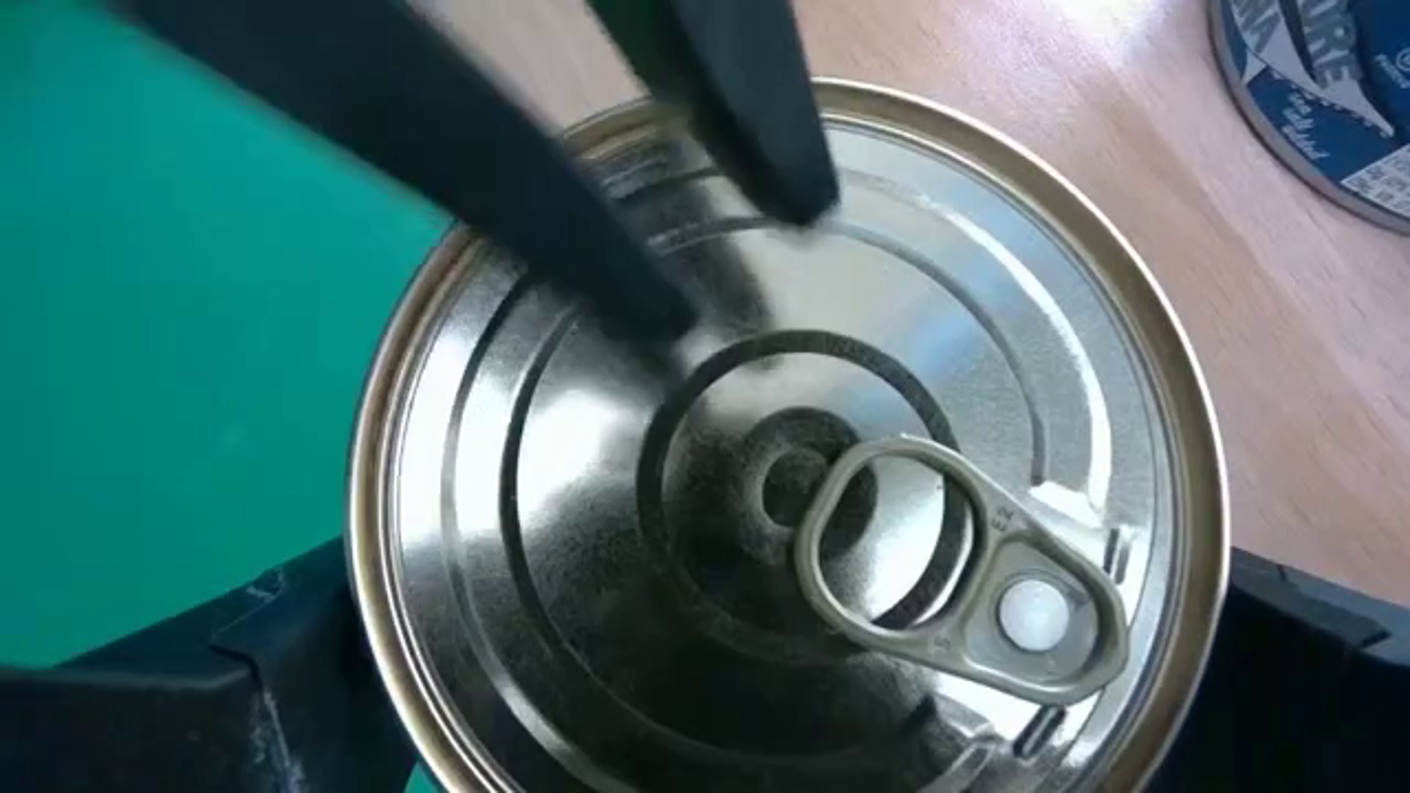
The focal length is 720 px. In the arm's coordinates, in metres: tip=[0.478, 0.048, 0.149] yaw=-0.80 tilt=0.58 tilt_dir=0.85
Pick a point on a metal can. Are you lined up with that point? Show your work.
Metal can: pixel (613, 657)
Going straight down, the gripper lands at: (773, 519)
Error right in the image ~ -0.017 m
Error up in the image ~ -0.015 m
Image right, in the arm's axes = (cos(yaw), sin(yaw)) = (cos(-0.80), sin(-0.80)) = (0.697, -0.717)
Image up, in the arm's axes = (-sin(yaw), cos(yaw)) = (0.717, 0.697)
Move = error right * image right + error up * image up = -0.017 * (0.697, -0.717) + (-0.015) * (0.717, 0.697) = (-0.023, 0.002) m
Target = tip + move = (0.478, 0.048) + (-0.023, 0.002) = (0.455, 0.050) m
Distance to move = sqrt((-0.023)**2 + 0.002**2) = 0.023 m
Lined up (within 0.02 m)? 0.023 >= 0.02, so no
